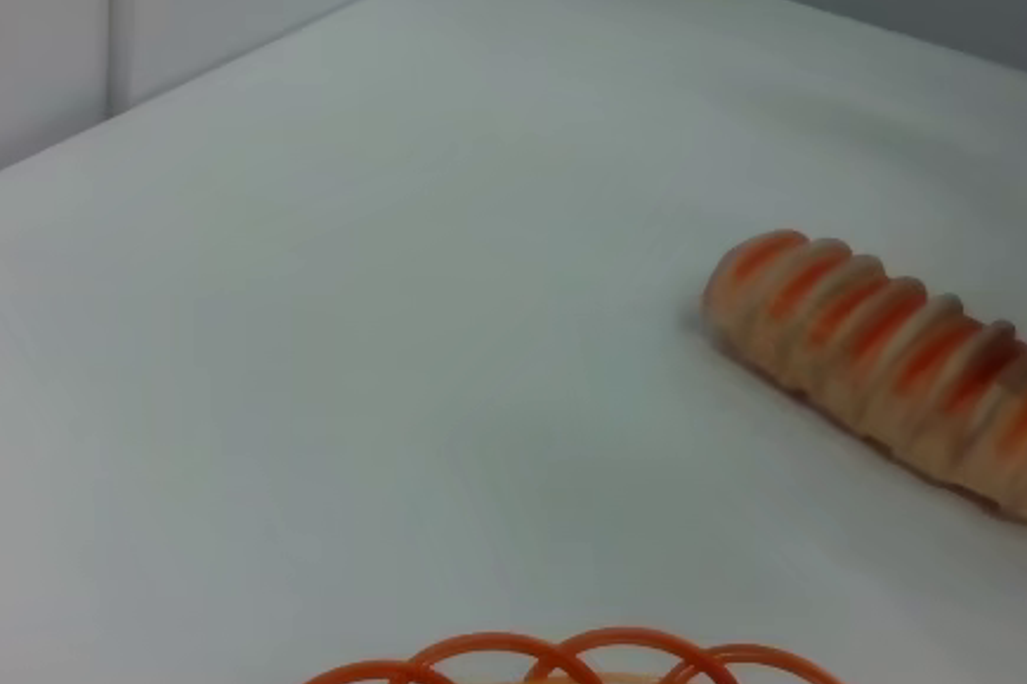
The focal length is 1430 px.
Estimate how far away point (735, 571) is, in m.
0.39
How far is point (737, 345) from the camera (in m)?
0.47
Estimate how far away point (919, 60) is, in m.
0.76
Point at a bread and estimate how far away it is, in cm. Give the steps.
Position in the image: (945, 390)
Edge pixels: (883, 446), (961, 306)
Apparent size = sqrt((961 - 883)^2 + (446 - 306)^2) = 160 px
Physical size ≈ 4.9 cm
Distance = focal length * physical size / apparent size = 1430 * 4.9 / 160 = 43.8 cm
